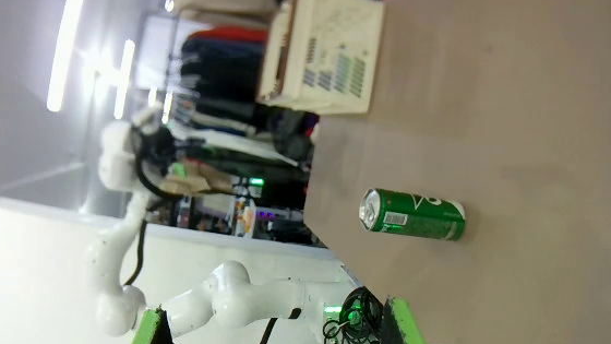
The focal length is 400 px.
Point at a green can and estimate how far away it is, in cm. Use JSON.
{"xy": [386, 212], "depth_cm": 43.1}
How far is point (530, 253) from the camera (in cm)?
33.3
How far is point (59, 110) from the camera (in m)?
3.008
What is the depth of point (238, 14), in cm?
234.6
